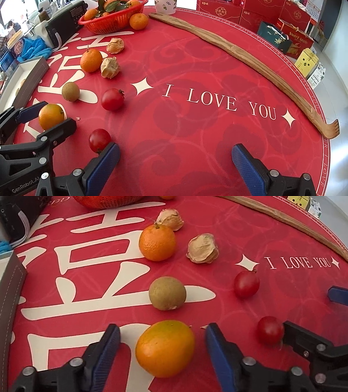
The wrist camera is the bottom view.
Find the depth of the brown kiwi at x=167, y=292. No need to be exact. 121 mm
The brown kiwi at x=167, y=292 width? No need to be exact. 27 mm
